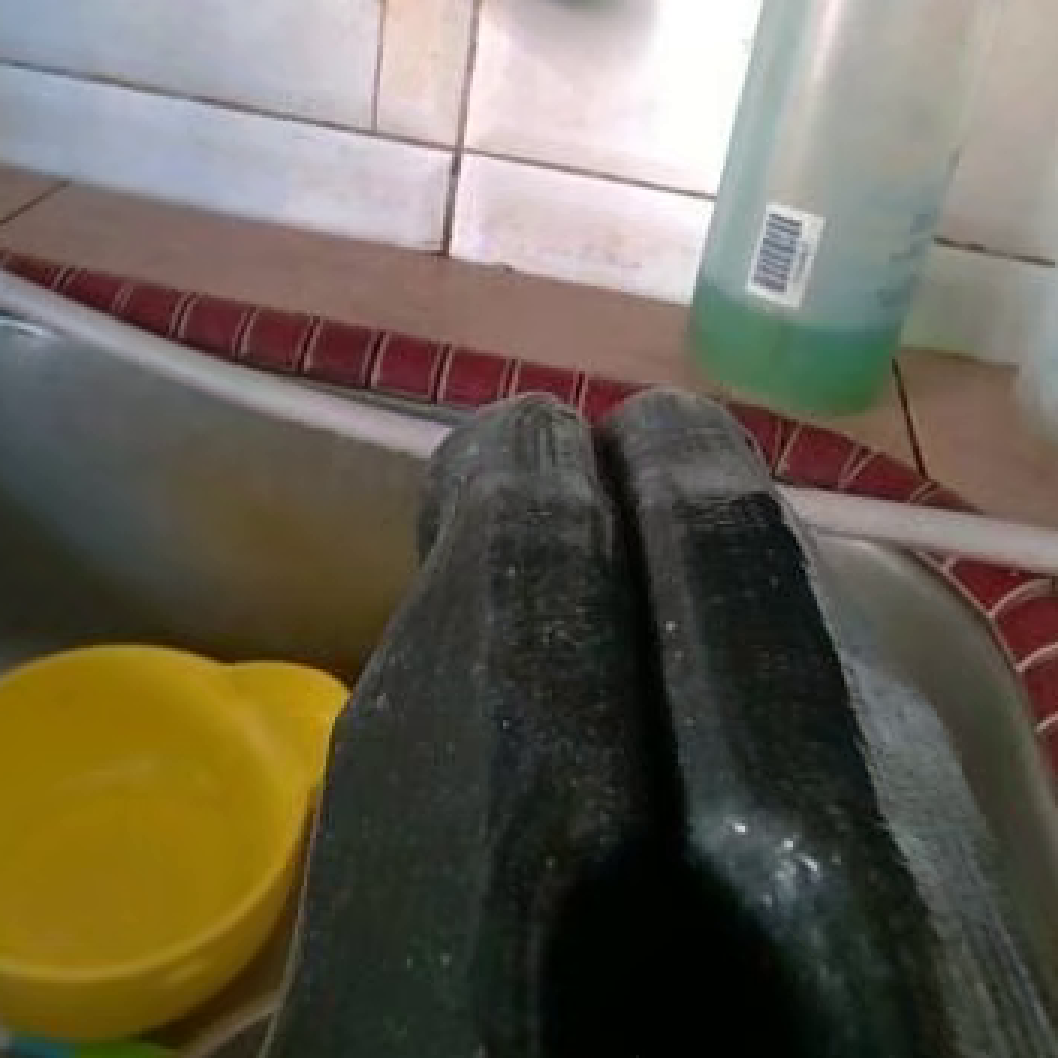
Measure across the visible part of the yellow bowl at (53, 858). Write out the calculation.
True size ~ 10.5 cm
Edge pixels: (9, 1025), (109, 646)
Size in the image = sqrt((109 - 9)**2 + (1025 - 646)**2) = 392 px
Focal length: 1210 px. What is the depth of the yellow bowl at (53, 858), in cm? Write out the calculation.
Distance = focal length * true size / size in the image = 1210 * 10.5 / 392 = 32.4 cm
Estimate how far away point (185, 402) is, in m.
0.35
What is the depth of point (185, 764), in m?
0.35
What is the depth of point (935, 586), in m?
0.30
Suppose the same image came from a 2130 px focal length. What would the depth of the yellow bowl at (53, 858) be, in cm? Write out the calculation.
Distance = focal length * true size / size in the image = 2130 * 10.5 / 392 = 57.1 cm
